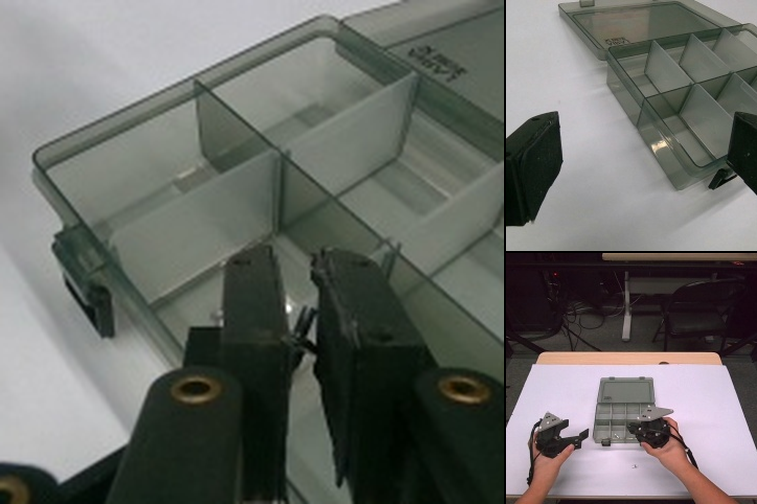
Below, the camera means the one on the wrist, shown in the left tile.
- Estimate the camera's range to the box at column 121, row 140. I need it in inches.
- 8.1 inches
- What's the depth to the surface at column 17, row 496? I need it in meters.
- 0.055 meters
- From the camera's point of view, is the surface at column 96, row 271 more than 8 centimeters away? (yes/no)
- yes
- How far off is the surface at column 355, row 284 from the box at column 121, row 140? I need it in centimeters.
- 14.3 centimeters
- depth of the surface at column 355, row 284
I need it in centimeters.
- 8.5 centimeters
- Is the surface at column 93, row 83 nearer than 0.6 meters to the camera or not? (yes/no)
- yes
